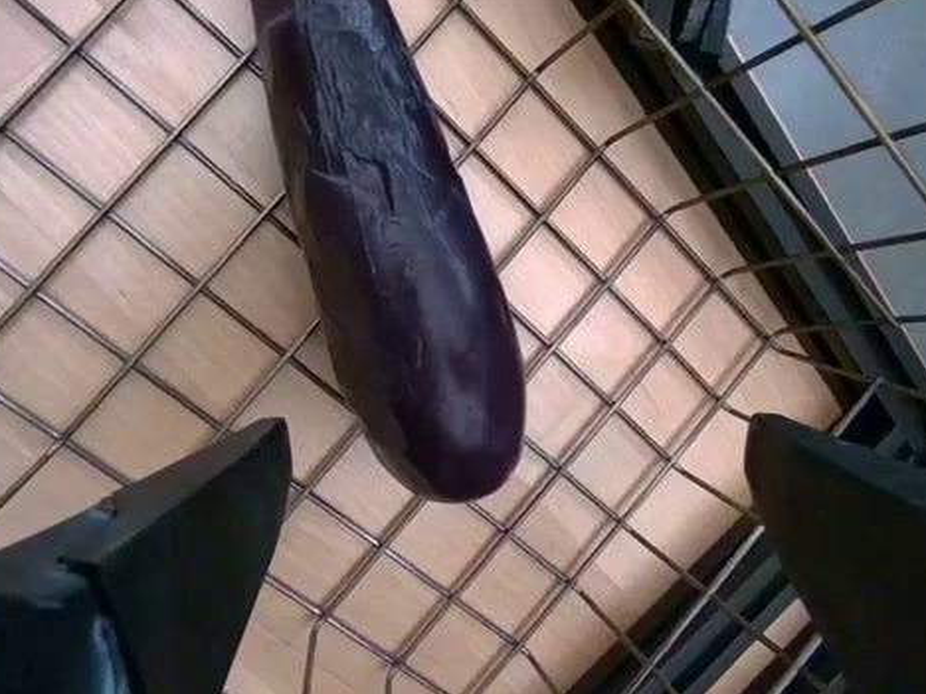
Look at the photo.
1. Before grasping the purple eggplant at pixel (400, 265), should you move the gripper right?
No
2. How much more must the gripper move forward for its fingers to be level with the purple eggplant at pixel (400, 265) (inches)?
1.6in
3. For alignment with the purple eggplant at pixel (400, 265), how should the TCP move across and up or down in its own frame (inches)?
Left 0.8in, then up 0.9in
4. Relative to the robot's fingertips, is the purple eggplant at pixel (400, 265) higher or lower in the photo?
Higher
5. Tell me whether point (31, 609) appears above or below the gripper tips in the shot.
Below
